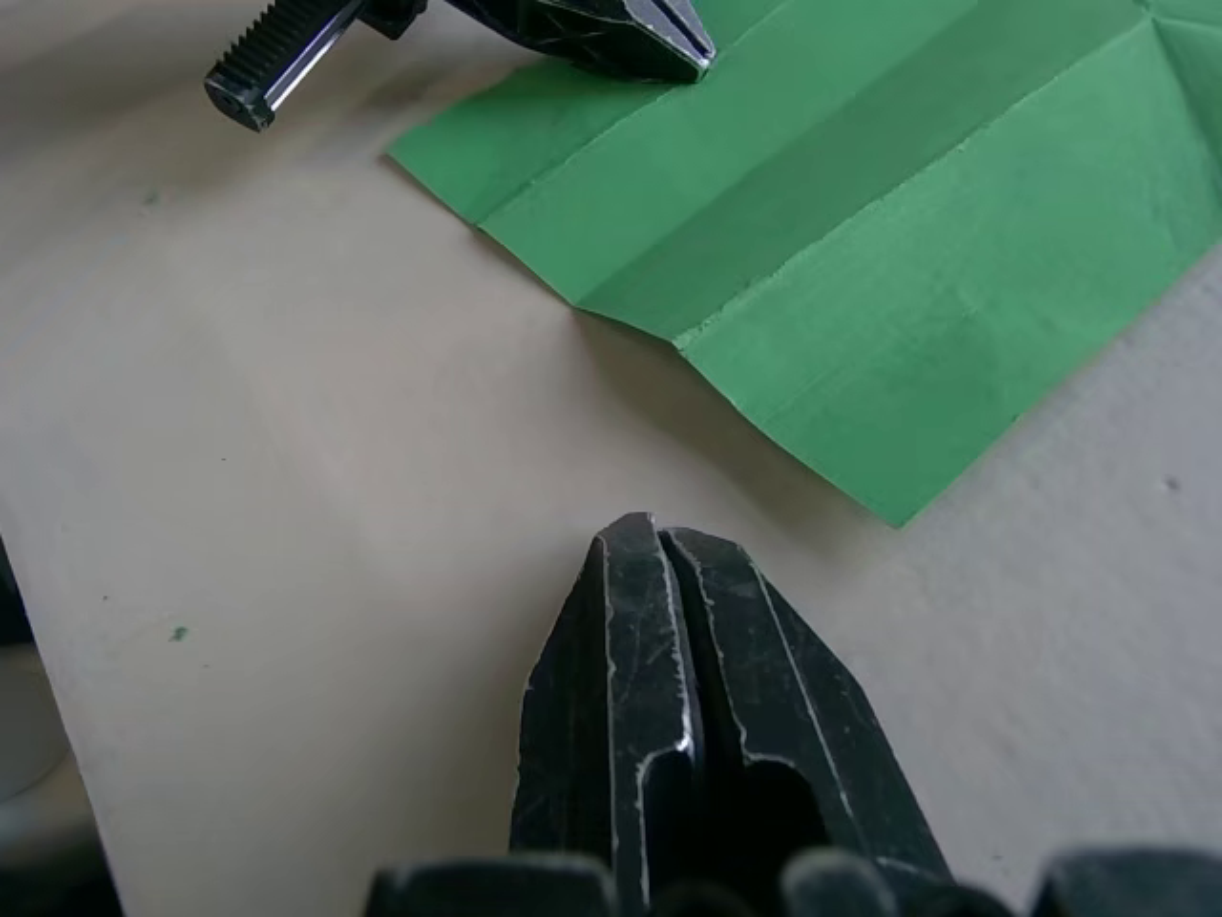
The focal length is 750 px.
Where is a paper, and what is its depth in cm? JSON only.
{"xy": [860, 213], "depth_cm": 12.0}
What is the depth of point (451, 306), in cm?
14.7
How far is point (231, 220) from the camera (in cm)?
17.5
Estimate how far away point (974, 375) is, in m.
0.108
